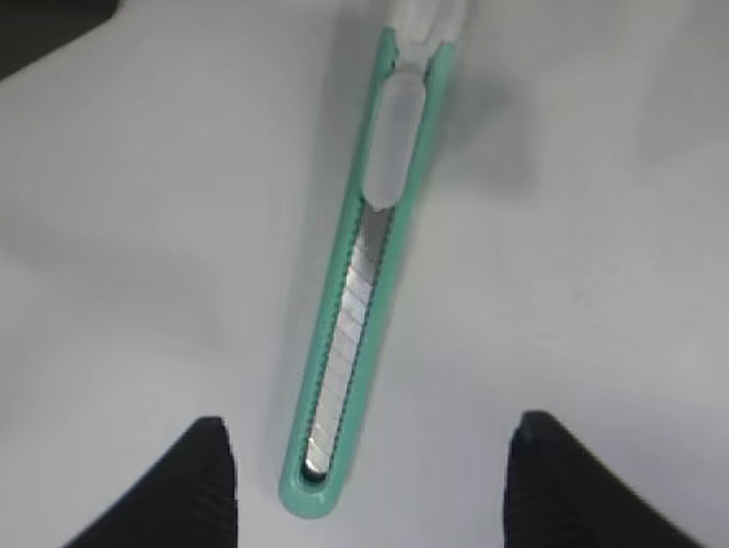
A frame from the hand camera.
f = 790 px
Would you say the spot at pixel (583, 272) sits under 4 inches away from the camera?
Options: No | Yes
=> No
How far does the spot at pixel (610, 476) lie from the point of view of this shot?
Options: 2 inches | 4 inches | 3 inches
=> 4 inches
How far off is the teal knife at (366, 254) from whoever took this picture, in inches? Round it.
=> 7 inches
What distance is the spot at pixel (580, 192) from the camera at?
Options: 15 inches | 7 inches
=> 7 inches
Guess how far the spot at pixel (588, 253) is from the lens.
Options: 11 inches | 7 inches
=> 7 inches
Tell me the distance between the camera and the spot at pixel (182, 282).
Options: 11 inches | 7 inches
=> 7 inches
